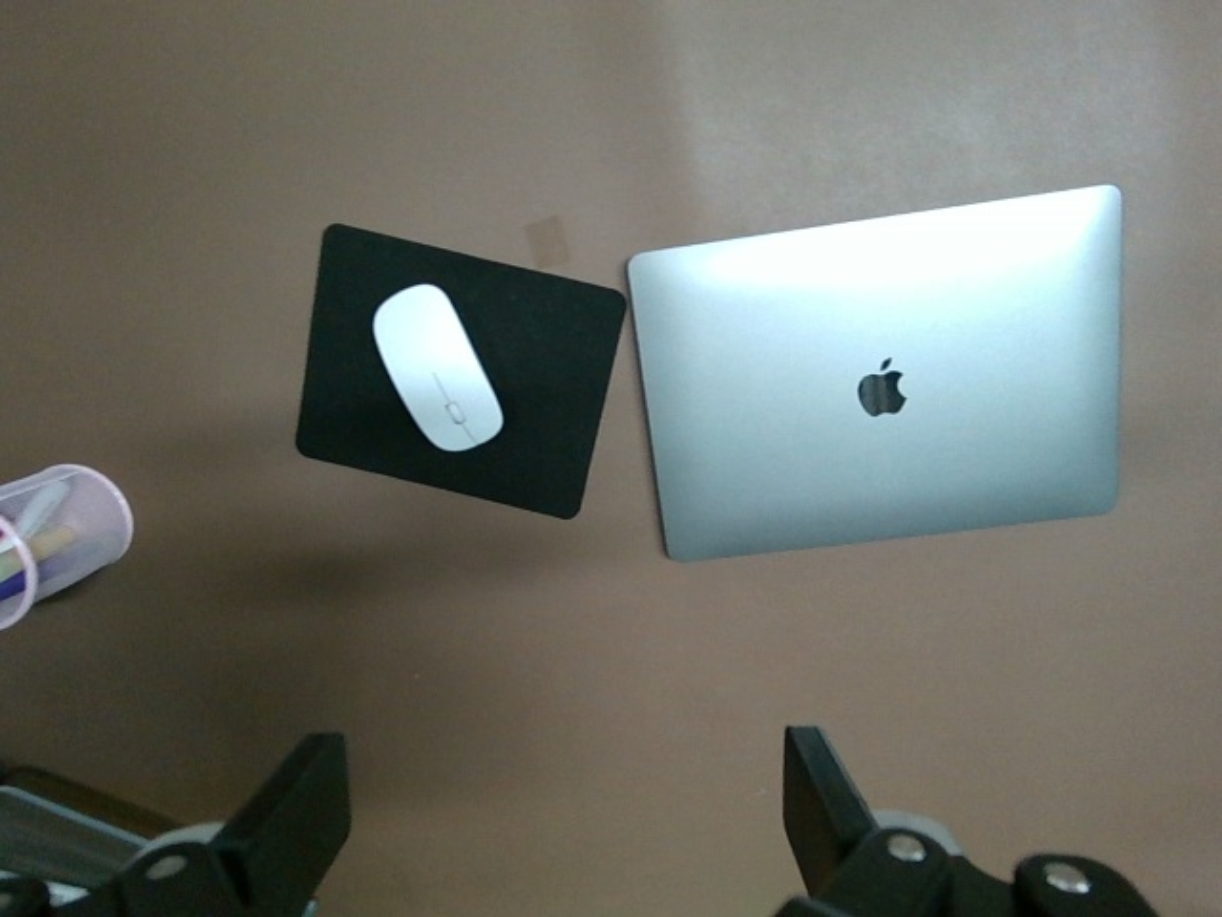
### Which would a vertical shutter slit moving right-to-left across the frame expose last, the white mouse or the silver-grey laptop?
The white mouse

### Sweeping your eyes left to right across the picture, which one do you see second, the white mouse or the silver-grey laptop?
The silver-grey laptop

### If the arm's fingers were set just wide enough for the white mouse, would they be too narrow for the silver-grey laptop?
Yes

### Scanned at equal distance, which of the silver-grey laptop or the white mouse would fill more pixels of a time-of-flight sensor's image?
The silver-grey laptop

